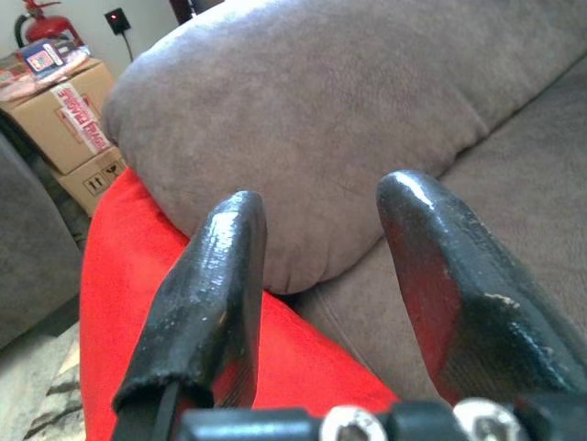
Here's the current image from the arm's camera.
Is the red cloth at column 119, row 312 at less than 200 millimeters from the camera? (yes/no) No.
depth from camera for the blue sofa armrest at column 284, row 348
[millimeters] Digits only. Not in frame.
